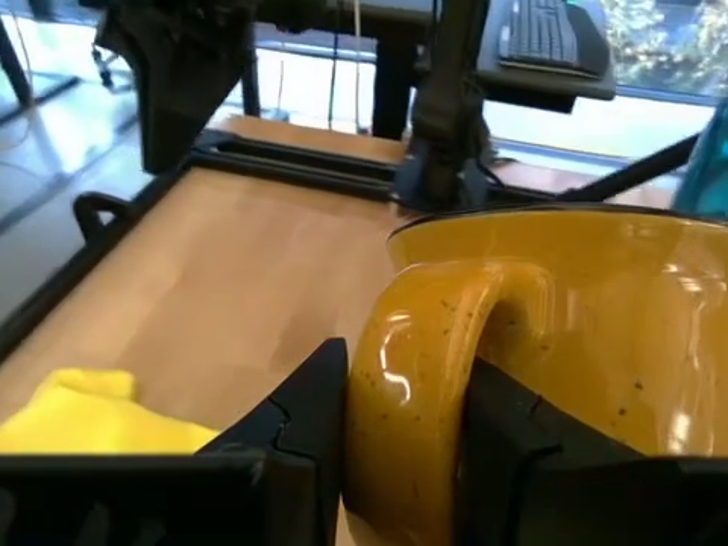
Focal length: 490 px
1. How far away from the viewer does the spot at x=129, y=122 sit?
From the lens, the spot at x=129, y=122 is about 110.0 in away.
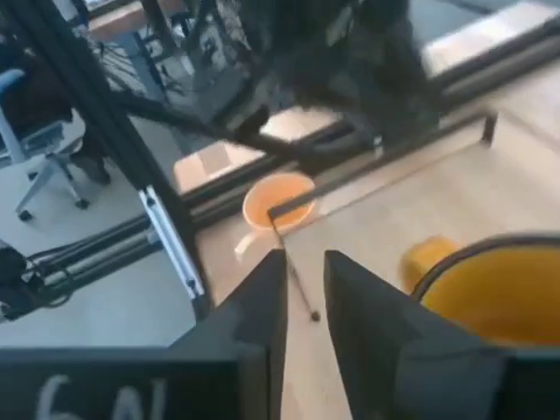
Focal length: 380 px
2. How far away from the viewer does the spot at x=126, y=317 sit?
From the lens, the spot at x=126, y=317 is about 59.8 in away.
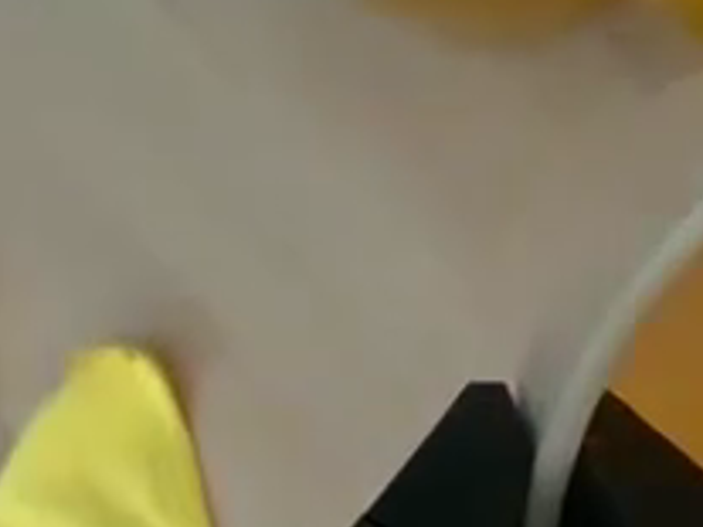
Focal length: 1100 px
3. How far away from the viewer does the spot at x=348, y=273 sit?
From the lens, the spot at x=348, y=273 is about 17.0 in away.
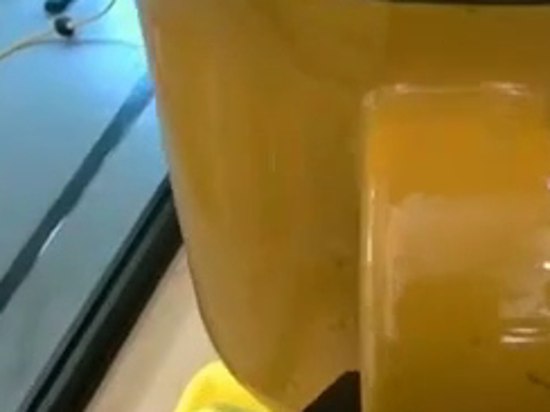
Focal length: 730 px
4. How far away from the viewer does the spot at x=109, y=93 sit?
From the lens, the spot at x=109, y=93 is about 97.0 in away.
